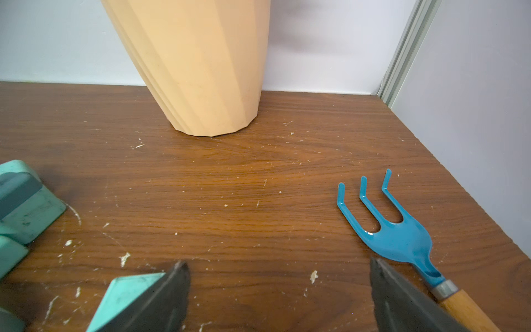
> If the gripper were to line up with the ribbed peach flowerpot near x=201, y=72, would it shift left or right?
Left.
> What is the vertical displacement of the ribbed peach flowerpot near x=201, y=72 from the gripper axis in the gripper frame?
Up by 3.3 inches.
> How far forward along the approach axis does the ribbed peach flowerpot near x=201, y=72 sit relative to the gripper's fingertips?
About 6.8 inches.
